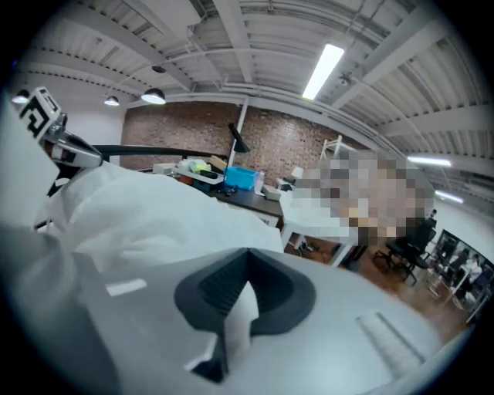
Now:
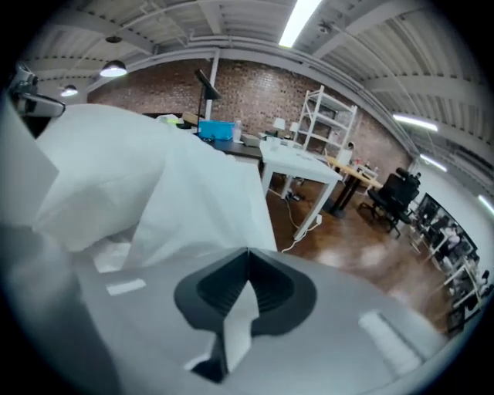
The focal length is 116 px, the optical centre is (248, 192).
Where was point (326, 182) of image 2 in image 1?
[343, 242]
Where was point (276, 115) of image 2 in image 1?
[295, 162]
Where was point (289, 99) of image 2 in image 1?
[307, 147]
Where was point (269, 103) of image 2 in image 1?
[289, 151]
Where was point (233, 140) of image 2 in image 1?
[254, 190]
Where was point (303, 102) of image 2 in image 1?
[321, 151]
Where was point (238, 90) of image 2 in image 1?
[261, 137]
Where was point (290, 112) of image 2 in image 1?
[308, 160]
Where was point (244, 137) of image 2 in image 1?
[265, 189]
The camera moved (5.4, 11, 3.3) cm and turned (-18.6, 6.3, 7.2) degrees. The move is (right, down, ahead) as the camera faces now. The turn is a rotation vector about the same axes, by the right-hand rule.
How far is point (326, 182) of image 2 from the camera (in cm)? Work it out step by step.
In image 1: (343, 242)
Lens distortion: too large to triangulate
Depth ≈ 73.6 cm
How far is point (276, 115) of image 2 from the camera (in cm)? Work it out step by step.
In image 1: (295, 162)
Lens distortion: too large to triangulate
Depth ≈ 235.6 cm
